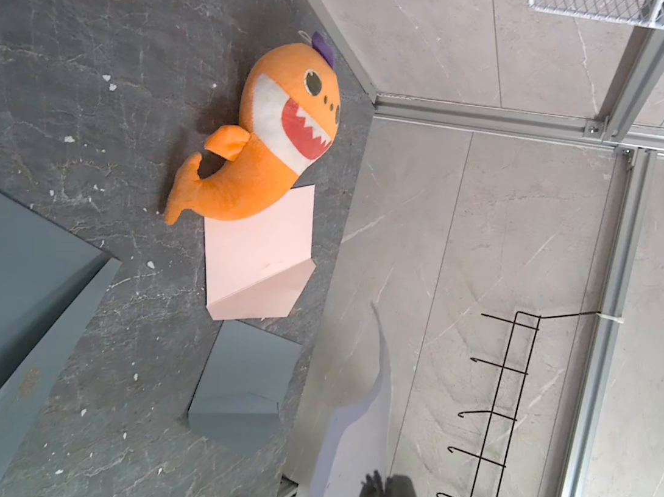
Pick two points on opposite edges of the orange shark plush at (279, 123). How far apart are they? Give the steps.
True size ≈ 21.5 cm
Opposite edges: (211, 218), (331, 52)
Apparent size = √((331 - 211)² + (218 - 52)²) = 205 px
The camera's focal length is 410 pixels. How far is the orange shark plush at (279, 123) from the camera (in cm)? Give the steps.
Distance from the camera = focal length · true size / apparent size = 410 · 21.5 / 205 = 43.0 cm
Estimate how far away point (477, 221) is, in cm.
77.5
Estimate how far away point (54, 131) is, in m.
0.288
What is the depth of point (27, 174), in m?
0.279
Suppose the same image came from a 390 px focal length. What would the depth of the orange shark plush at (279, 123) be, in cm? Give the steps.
Distance from the camera = focal length · true size / apparent size = 390 · 21.5 / 205 = 40.9 cm
